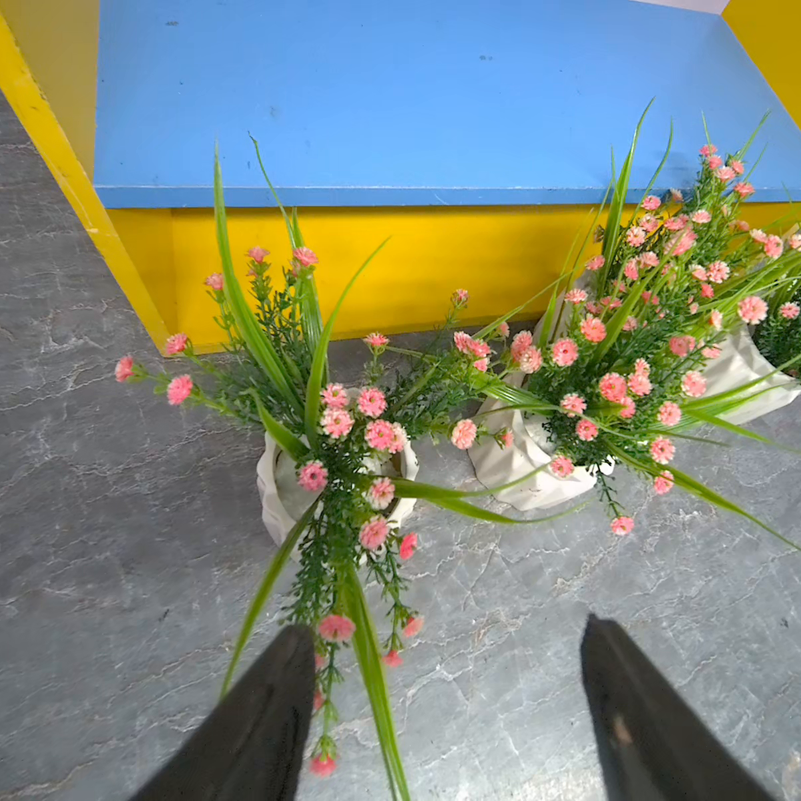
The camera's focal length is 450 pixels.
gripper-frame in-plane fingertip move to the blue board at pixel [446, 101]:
Right: 0.3 centimetres / up: 11.3 centimetres
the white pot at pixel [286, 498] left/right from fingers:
Left: 8.0 centimetres
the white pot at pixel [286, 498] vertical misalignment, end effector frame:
Down: 6.1 centimetres
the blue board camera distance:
27.3 centimetres
